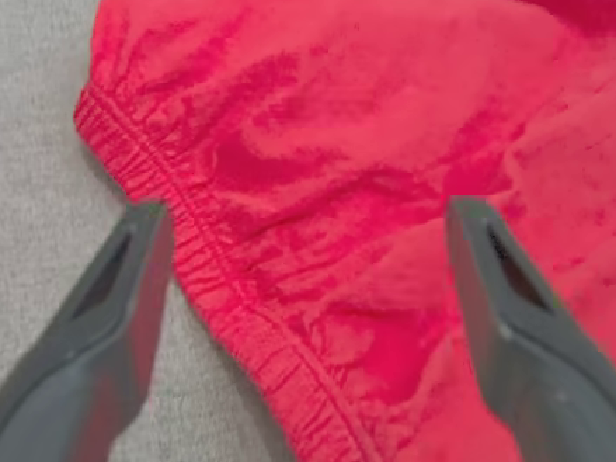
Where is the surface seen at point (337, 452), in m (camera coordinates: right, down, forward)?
(0.007, 0.052, 0.173)

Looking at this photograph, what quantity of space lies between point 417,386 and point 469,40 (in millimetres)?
146

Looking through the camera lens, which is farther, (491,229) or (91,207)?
(91,207)

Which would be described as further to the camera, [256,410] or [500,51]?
[500,51]

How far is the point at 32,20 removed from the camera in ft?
0.93

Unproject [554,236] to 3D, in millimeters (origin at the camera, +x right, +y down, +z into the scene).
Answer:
(86, 2, 241)

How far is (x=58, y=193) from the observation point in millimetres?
235

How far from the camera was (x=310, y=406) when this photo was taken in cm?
18.1

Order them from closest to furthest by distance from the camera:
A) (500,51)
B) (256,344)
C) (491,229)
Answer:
(491,229), (256,344), (500,51)

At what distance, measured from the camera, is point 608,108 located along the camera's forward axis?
0.844 ft

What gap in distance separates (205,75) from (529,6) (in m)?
0.15

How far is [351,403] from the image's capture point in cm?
18.0

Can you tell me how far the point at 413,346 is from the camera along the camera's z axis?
0.20 metres

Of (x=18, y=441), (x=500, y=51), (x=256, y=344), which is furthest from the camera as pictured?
(x=500, y=51)

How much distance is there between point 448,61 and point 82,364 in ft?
0.71

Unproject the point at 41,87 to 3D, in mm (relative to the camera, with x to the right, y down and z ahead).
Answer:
(-101, -54, 260)

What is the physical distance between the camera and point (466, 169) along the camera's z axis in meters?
0.24

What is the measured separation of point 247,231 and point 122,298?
14.0 centimetres

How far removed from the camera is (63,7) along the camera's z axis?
0.29 metres

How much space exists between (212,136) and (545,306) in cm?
16.4

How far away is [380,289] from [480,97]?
0.10m

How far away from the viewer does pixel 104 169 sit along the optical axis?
0.24 meters

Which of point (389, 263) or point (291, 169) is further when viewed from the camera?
point (291, 169)
